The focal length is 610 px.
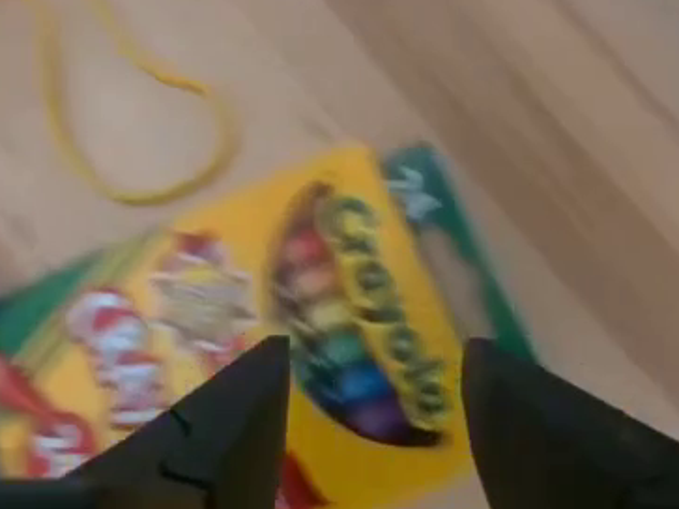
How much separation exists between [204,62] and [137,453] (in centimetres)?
12.6

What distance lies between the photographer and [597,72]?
0.161 m

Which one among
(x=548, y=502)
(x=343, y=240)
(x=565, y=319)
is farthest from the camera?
(x=565, y=319)

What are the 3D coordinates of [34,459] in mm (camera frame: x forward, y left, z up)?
(132, 68, -45)

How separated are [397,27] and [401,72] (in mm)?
13

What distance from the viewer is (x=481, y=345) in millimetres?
102

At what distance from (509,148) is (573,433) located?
0.102 metres

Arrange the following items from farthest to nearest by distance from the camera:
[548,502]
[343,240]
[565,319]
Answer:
[565,319], [343,240], [548,502]

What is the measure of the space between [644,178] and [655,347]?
0.141ft

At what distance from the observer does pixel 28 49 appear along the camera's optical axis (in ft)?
0.544

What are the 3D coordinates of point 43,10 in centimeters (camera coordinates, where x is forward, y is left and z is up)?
(16.8, 8.3, 6.8)

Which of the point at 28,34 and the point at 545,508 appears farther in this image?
the point at 28,34

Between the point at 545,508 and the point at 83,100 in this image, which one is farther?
the point at 83,100

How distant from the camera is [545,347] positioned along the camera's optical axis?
15.0cm

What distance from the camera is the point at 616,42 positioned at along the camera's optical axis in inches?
6.41

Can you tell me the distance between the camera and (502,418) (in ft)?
0.300

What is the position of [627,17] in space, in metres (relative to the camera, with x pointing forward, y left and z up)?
(0.164, -0.078, 0.064)

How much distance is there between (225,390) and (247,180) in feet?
0.287

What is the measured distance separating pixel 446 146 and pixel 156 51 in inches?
3.27

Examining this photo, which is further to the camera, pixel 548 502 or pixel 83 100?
pixel 83 100

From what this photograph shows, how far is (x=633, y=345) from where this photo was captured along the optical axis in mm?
150

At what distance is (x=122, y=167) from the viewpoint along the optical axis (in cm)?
16.0

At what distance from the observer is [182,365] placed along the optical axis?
5.16 inches
